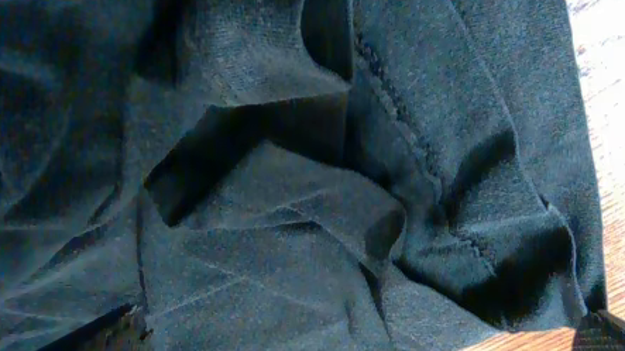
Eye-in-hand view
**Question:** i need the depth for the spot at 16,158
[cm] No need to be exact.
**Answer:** roughly 11cm

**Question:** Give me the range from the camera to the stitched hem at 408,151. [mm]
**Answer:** roughly 108mm

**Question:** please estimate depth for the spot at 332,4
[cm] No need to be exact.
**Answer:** roughly 9cm

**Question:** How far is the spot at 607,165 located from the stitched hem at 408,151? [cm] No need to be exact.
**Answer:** roughly 6cm

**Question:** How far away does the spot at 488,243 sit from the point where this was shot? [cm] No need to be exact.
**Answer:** roughly 12cm

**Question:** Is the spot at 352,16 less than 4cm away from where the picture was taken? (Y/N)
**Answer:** N

